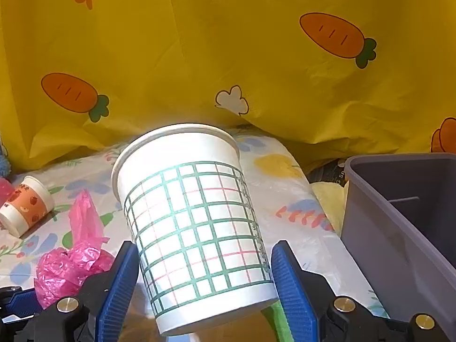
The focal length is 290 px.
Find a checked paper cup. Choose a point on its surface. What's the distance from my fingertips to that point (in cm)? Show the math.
Where the fingertips would meet: at (206, 259), depth ≈ 12.9 cm
Checked paper cup: at (197, 224), depth ≈ 10.5 cm
Ahead = object depth − fingertip depth = 10.5 − 12.9 = -2.4 cm
Right of the fingertips ≈ -0.3 cm
Down from the fingertips ≈ -2.0 cm
Straight-line distance = √(ahead² + right² + down²) = √((-2.4)² + (-0.3)² + (-2.0)²) = 3.1 cm
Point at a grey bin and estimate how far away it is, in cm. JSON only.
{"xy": [441, 238], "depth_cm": 31.9}
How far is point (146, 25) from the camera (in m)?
0.429
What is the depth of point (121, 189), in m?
0.126
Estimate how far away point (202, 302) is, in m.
0.093
